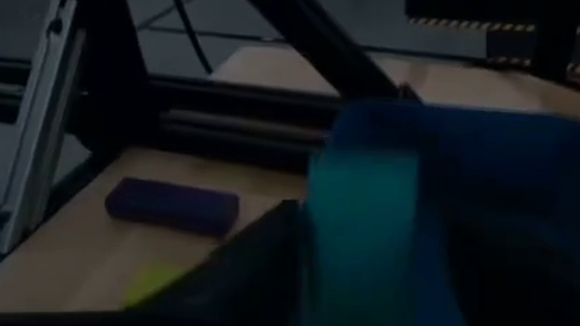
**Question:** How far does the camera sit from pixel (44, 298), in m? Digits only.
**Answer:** 0.240

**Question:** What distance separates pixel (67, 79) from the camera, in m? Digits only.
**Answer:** 0.286

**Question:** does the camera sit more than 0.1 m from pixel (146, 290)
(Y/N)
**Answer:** Y.

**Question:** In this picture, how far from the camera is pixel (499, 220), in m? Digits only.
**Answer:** 0.223

